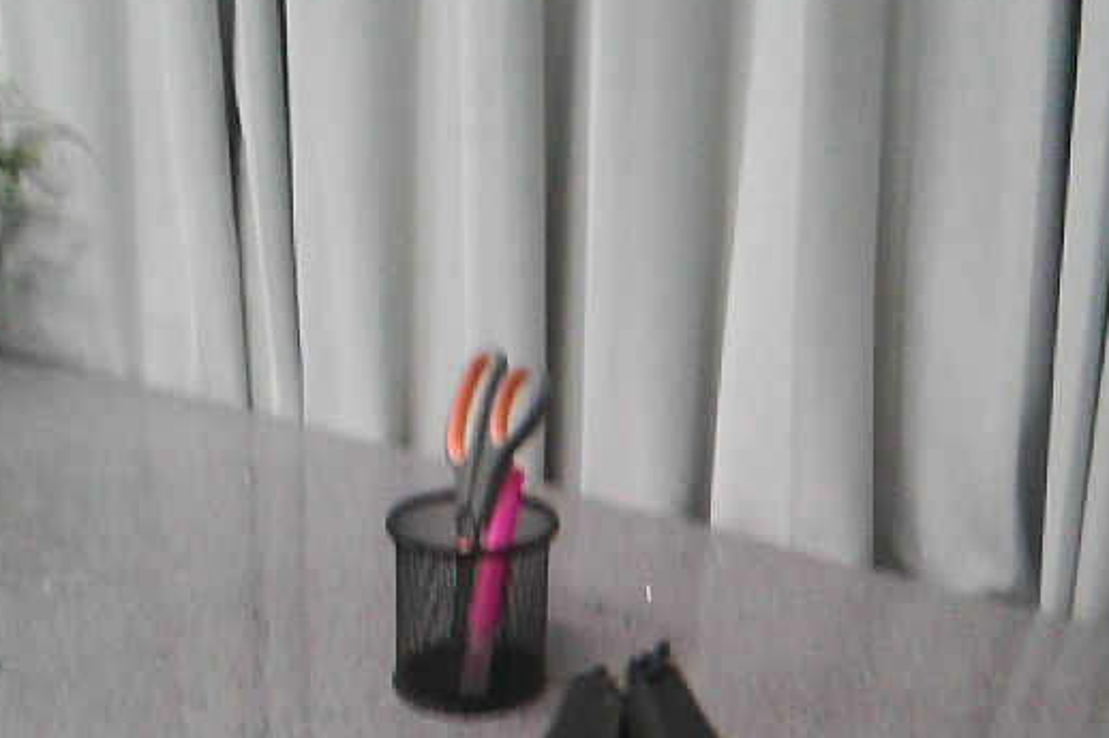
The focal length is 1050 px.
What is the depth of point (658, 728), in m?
0.10
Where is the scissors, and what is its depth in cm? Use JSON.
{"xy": [487, 431], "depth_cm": 55.4}
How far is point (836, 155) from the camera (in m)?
0.70
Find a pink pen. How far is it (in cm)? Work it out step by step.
Position in the image: (493, 578)
Endpoints: (471, 696), (510, 469)
Span in pixels = √((510 - 471)² + (696 - 469)²) = 230 px
Actual span ≈ 12.0 cm
Depth = focal length · actual span / span in pixels = 1050 · 12.0 / 230 = 54.8 cm
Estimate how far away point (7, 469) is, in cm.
82.8
